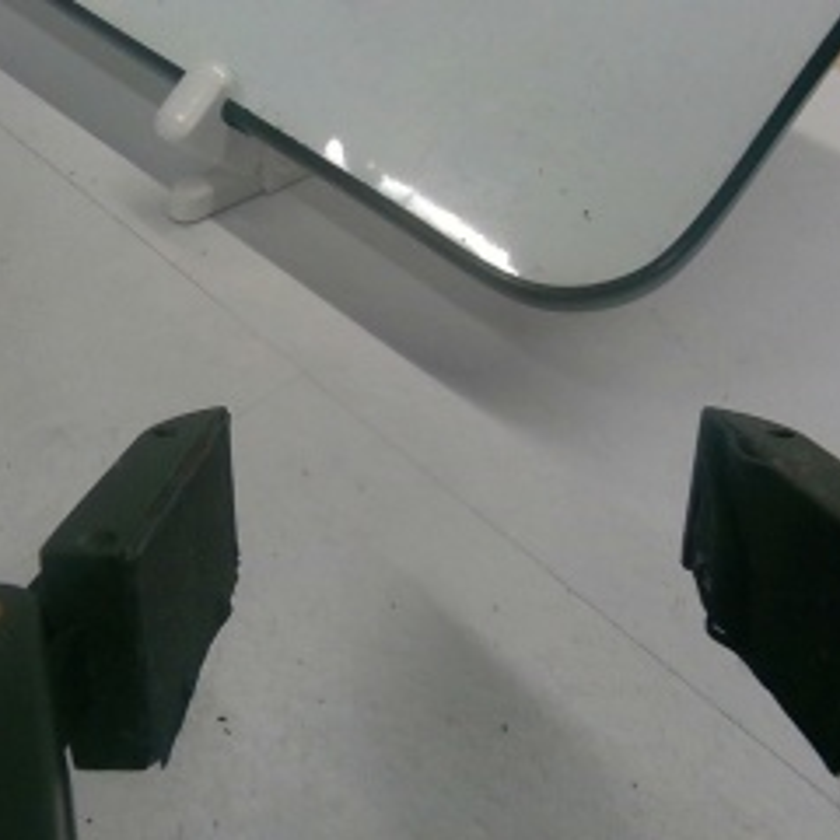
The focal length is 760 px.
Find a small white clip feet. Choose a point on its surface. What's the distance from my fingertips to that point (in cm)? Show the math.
Where the fingertips would meet: at (454, 463), depth ≈ 11.2 cm
Small white clip feet: at (250, 169), depth ≈ 20.3 cm
Forward = object depth - fingertip depth = 20.3 - 11.2 = 9.1 cm
Right of the fingertips ≈ -4.7 cm
Down from the fingertips ≈ -7.3 cm
Total distance = sqrt(forward^2 + right^2 + down^2) = sqrt(9.1^2 + (-4.7)^2 + (-7.3)^2) = 12.6 cm
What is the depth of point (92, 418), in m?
0.159
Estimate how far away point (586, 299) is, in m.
0.155
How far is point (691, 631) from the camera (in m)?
0.147
